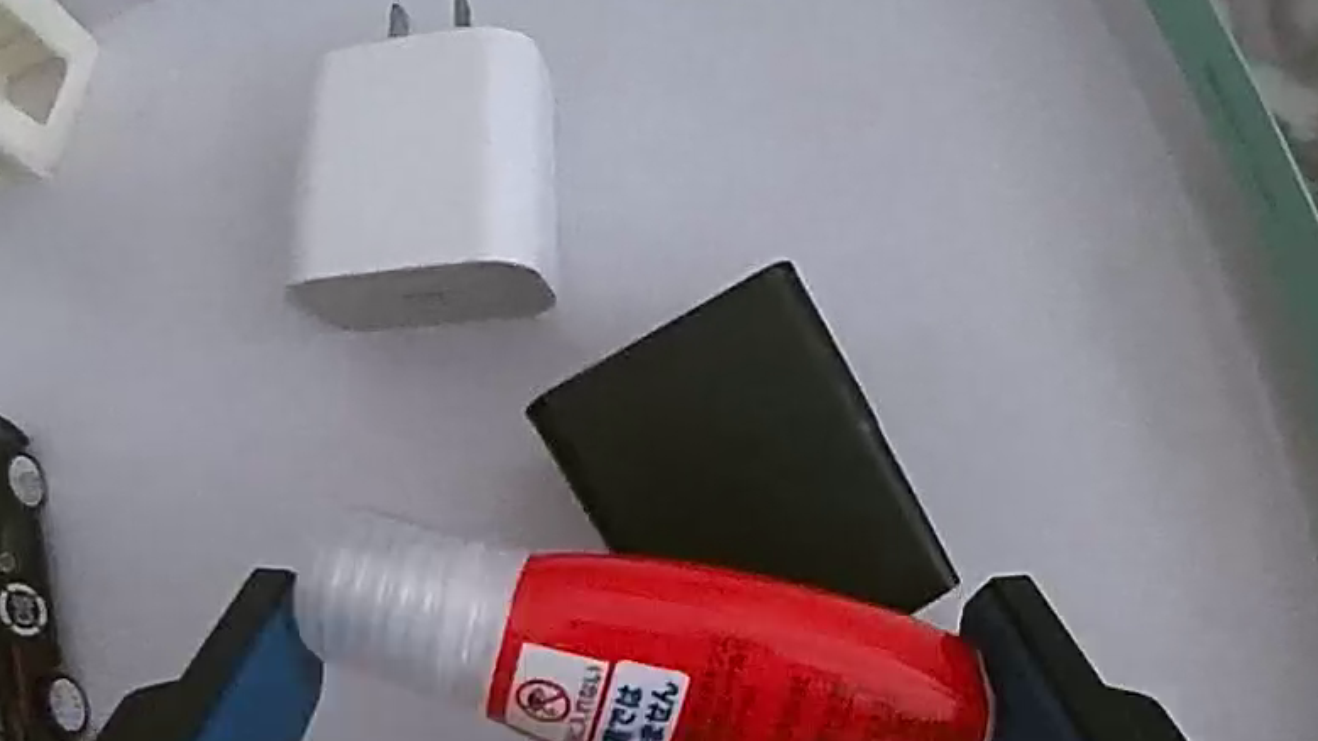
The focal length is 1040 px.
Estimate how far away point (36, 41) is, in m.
0.194
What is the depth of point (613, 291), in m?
0.178
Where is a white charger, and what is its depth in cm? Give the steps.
Location: (427, 163)
Edge pixels: (303, 161), (552, 161)
Size in the image = 552 - 303 = 249 px
Actual size ≈ 4.1 cm
Distance = focal length * actual size / size in the image = 1040 * 4.1 / 249 = 17.1 cm
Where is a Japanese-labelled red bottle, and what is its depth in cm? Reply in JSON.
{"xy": [709, 682], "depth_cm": 9.7}
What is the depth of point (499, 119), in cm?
16.1
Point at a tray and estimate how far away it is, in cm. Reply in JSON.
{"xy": [860, 10], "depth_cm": 18.7}
